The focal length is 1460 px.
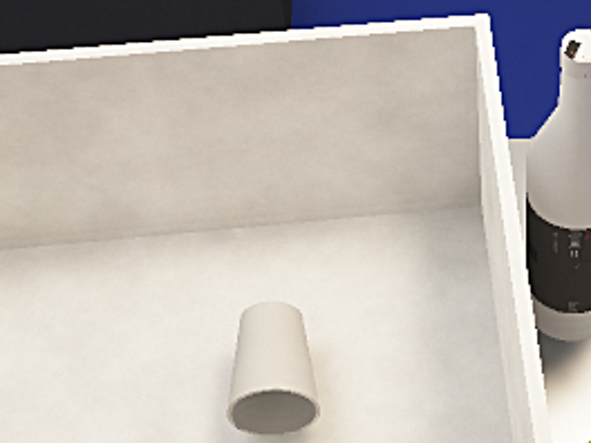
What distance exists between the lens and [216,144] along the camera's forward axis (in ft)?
3.942

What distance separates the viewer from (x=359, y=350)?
119.3cm

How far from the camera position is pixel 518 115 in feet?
7.702

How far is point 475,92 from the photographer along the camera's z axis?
1159 millimetres

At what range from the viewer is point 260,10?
95.07 inches

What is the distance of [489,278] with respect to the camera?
1221 mm

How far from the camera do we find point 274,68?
113.5cm

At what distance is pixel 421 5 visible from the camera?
99.46 inches

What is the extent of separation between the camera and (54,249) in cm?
129.6

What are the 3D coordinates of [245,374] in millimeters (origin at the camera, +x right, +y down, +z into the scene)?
(-38, 116, 1117)
